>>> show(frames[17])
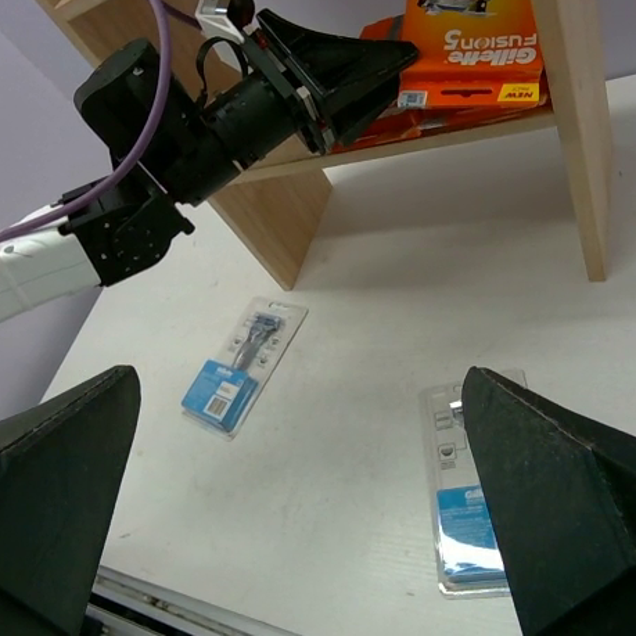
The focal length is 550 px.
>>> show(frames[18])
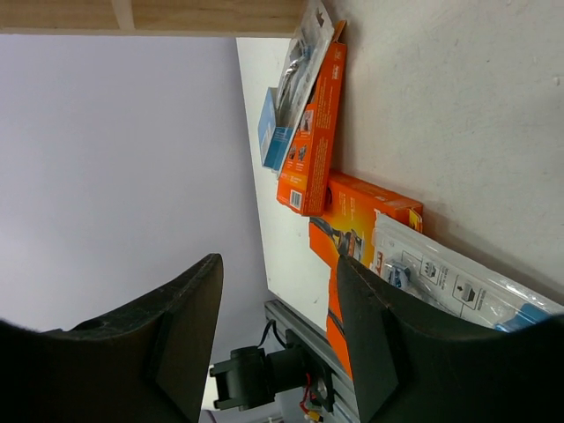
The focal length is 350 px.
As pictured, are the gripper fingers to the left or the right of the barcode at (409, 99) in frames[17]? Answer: left
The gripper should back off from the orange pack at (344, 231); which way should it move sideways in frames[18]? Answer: left
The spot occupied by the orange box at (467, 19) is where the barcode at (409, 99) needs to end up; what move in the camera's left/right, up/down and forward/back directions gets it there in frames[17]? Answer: right by 4.0 cm, up by 5.3 cm, back by 1.5 cm
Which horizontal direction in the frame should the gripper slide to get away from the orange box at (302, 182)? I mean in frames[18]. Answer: left
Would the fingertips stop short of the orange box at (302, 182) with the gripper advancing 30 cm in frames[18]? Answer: no
